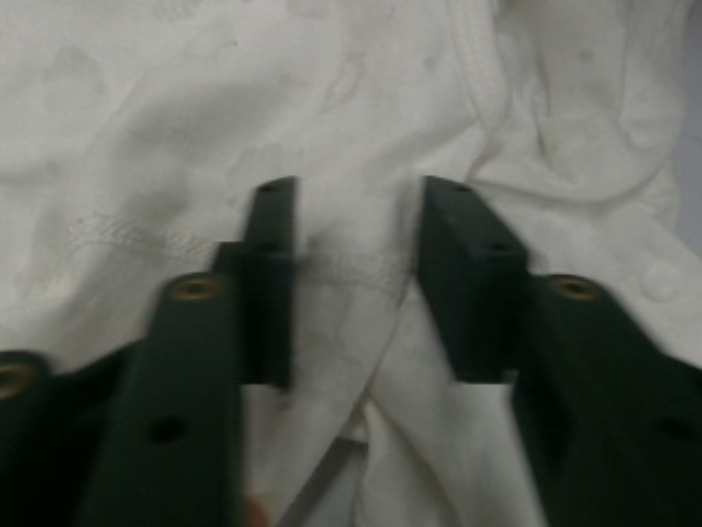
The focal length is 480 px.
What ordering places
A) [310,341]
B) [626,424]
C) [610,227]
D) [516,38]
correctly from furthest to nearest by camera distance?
[516,38] → [610,227] → [310,341] → [626,424]

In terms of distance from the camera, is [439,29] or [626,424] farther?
[439,29]

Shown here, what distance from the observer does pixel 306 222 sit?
0.10m

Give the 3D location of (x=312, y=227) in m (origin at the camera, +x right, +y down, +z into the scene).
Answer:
(-0.008, -0.008, 0.103)

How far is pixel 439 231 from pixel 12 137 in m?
0.10

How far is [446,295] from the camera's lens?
0.09 meters

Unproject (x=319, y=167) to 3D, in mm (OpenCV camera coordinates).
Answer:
(-7, -22, 109)

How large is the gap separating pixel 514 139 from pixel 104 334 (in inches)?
4.24

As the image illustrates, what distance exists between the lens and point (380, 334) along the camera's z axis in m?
0.10

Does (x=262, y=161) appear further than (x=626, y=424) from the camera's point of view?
Yes

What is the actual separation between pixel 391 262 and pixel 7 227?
3.33 inches

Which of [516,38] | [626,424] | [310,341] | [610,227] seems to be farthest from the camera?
[516,38]

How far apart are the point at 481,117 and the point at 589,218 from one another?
0.116 feet

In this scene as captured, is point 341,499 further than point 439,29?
No

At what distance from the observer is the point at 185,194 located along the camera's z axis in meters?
0.10

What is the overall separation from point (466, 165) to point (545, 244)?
0.03m

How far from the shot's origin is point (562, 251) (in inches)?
4.37

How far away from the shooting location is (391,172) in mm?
107

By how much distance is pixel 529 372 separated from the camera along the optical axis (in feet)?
0.24

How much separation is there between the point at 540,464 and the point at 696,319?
0.07 metres

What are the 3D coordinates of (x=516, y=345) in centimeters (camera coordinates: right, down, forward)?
(2.7, 1.3, 7.9)

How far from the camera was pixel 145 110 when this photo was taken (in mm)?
102

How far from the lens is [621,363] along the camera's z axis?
0.208ft
